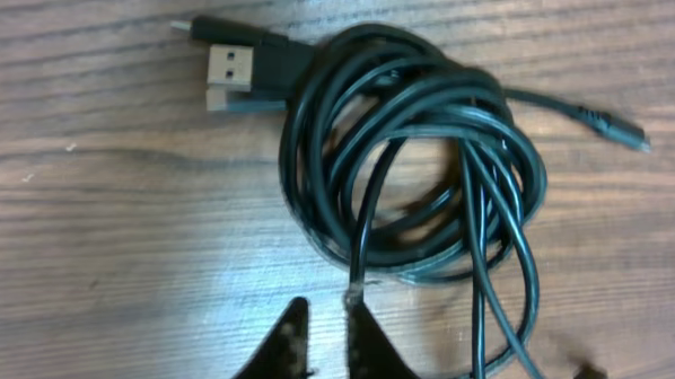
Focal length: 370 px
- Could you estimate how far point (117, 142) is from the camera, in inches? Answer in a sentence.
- Relative to the camera, point (117, 142) sits at a depth of 5.1 in.
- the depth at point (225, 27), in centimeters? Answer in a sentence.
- The z-distance from the camera to point (225, 27) is 11.3 cm.
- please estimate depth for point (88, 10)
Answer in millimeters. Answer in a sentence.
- In this image, the depth of point (88, 10) is roughly 114 mm.
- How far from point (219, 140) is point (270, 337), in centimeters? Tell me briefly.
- Straight-line distance, point (270, 337) to point (219, 140): 8.6 cm.
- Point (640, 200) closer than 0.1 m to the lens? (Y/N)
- N
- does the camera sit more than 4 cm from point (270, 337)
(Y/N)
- Y
